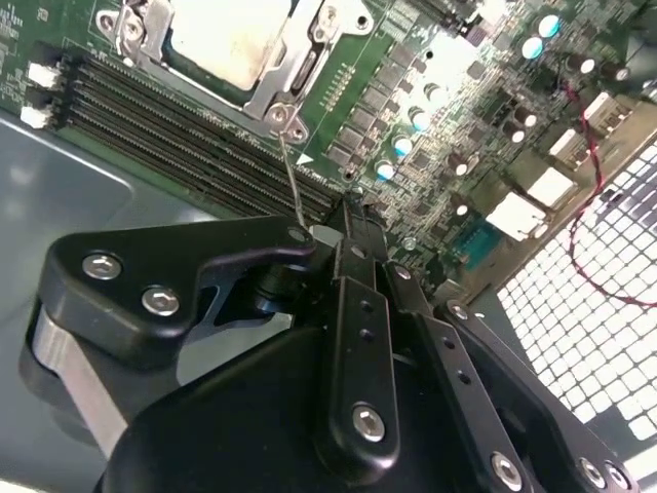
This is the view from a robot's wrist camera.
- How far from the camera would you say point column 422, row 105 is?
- The depth at point column 422, row 105 is 186 mm.
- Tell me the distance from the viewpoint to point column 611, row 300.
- The camera is separated from point column 611, row 300 by 141 mm.
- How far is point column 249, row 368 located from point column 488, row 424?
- In the real scene, point column 249, row 368 and point column 488, row 424 are separated by 43 mm, point to point.
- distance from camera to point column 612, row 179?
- Point column 612, row 179 sits 164 mm from the camera.
